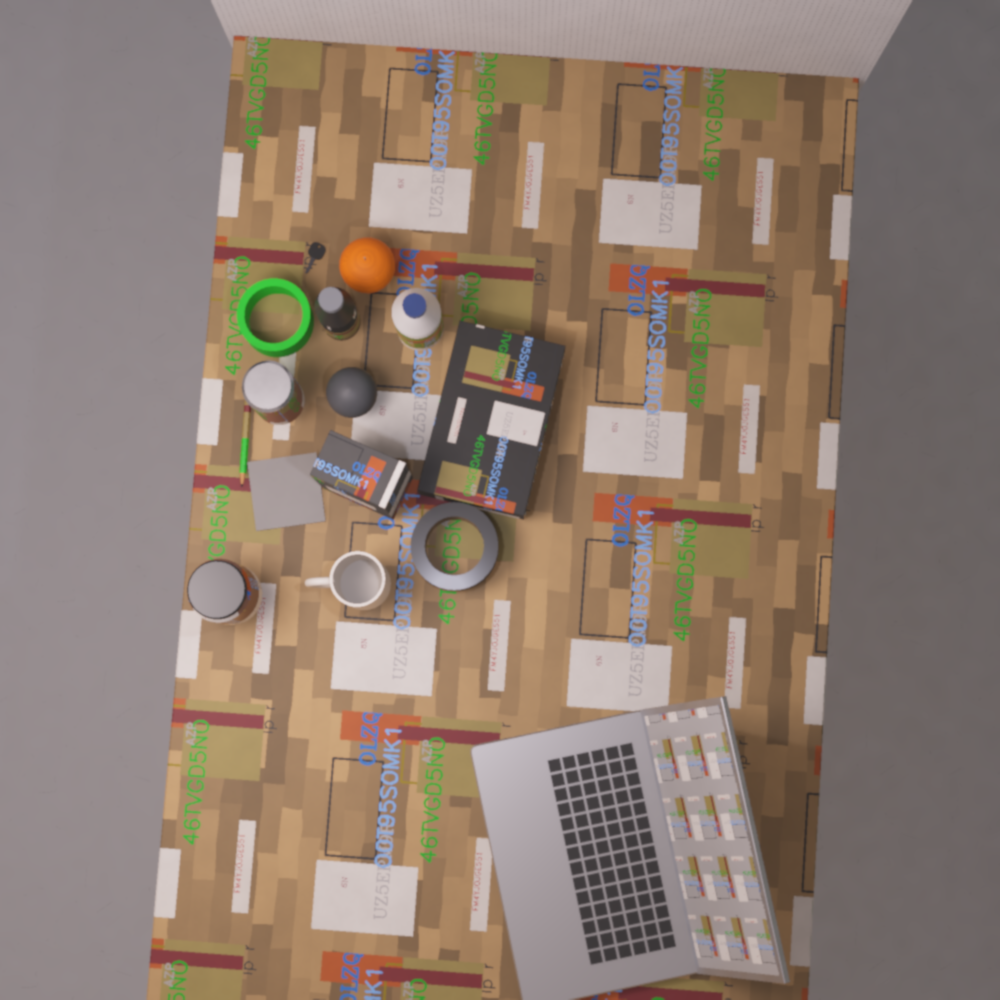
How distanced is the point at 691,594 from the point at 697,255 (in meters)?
0.450

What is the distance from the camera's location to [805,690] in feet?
7.793

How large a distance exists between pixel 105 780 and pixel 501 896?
1147 mm

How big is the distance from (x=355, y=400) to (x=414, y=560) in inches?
8.62

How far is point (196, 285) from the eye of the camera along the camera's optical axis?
3.337m

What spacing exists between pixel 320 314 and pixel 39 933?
4.818 feet

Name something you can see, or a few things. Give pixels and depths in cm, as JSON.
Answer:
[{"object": "can", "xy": [273, 392], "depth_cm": 229.7}, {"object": "ball", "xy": [351, 392], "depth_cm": 235.3}]

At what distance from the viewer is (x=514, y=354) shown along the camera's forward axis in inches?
93.12

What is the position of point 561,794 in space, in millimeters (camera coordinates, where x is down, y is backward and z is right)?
(378, -2352, 79)

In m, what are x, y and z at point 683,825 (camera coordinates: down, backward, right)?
(0.409, -2.303, 0.230)

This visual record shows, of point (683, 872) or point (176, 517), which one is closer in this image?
point (683, 872)

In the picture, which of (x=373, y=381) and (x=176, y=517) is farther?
(x=176, y=517)

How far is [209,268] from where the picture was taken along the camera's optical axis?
3.340 m

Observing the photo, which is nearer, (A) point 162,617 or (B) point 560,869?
(B) point 560,869

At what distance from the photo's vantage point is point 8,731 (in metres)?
3.259

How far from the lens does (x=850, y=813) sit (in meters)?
3.232

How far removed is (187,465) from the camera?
330.4cm

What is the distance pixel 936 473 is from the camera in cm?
329.1
